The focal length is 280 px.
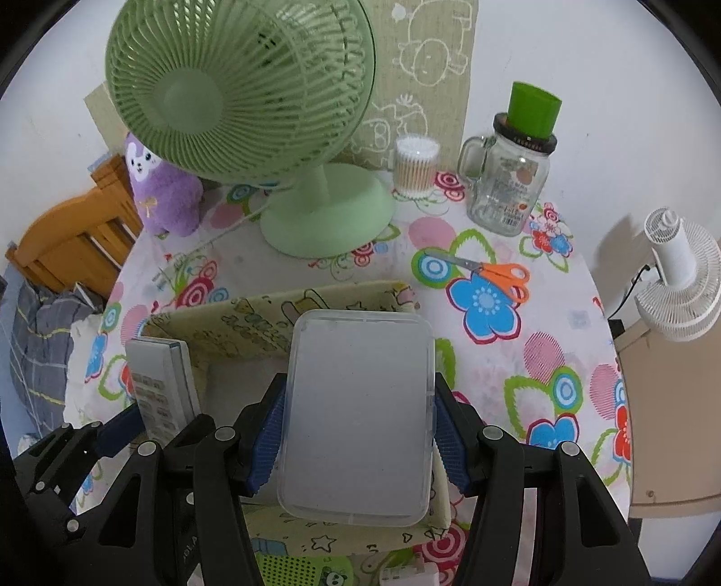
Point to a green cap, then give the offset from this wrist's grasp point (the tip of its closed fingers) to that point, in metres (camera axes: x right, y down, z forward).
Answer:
(534,111), offset (0.161, -0.219, 0.039)

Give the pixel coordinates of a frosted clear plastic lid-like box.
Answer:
(358, 414)

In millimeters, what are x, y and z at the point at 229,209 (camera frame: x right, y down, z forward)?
(-194, -149, 366)

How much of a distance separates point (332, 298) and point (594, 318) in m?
0.309

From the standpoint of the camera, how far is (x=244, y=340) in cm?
19.6

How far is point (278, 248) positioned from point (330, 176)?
122 millimetres

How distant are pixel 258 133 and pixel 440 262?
224 millimetres

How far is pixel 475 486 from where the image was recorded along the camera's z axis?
0.195 feet

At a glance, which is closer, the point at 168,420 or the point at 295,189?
the point at 168,420

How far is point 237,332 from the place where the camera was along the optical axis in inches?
7.35

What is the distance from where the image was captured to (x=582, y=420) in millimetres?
194

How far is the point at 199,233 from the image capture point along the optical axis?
34.9cm

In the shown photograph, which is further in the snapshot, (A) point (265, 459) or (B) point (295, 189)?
(B) point (295, 189)

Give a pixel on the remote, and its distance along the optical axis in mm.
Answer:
(159, 388), 116 mm

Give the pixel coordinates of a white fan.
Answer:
[675, 280]

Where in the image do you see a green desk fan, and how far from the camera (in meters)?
(252, 103), 0.117 meters

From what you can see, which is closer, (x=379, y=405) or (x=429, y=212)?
(x=379, y=405)

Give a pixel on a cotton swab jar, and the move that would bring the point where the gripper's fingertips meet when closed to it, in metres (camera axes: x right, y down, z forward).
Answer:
(415, 167), offset (0.068, -0.208, 0.172)

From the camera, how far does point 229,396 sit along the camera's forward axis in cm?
21.8

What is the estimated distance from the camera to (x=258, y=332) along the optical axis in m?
0.191

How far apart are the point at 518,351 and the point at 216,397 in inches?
11.34

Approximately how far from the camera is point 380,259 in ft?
0.980

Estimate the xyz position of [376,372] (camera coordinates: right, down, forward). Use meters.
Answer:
(0.007, 0.024, 0.101)
